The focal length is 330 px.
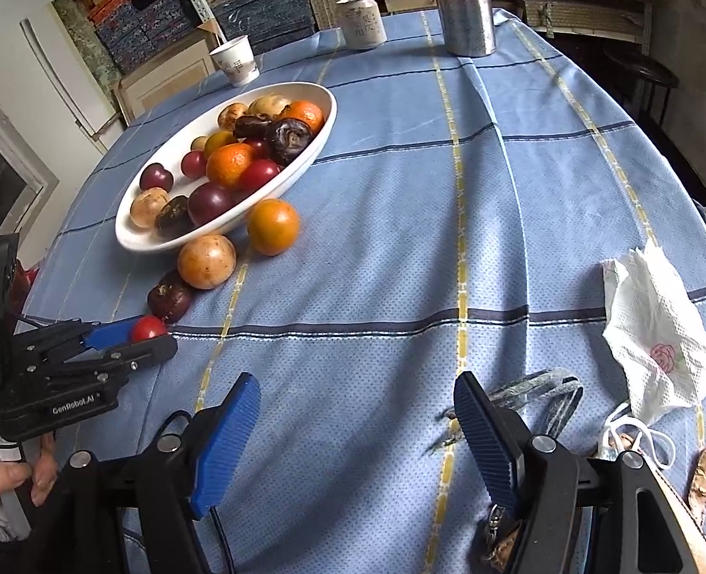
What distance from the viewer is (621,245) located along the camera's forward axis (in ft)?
0.527

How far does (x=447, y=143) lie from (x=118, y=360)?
28.5cm

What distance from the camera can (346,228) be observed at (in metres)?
0.230

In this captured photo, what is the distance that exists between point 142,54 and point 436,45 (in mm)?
1572

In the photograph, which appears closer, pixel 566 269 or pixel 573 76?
pixel 566 269

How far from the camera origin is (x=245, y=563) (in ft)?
0.419

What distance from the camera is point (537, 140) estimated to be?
0.747 ft

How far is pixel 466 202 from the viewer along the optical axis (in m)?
0.206

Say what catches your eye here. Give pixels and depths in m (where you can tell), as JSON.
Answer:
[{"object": "crumpled tissue", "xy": [654, 333]}, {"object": "plate", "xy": [324, 121], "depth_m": 0.268}, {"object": "face mask", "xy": [638, 436]}]

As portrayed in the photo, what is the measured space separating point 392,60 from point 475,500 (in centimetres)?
47.9

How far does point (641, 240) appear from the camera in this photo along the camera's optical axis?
0.509 feet

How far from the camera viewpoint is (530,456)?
0.067 metres

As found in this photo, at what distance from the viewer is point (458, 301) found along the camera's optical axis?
0.558ft

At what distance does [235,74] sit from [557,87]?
0.496 metres

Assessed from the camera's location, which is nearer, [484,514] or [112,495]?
[112,495]

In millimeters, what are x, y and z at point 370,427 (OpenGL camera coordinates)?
(9, -70, -156)

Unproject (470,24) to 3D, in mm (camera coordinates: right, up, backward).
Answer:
(143, 327, -301)

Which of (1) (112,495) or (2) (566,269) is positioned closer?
(1) (112,495)
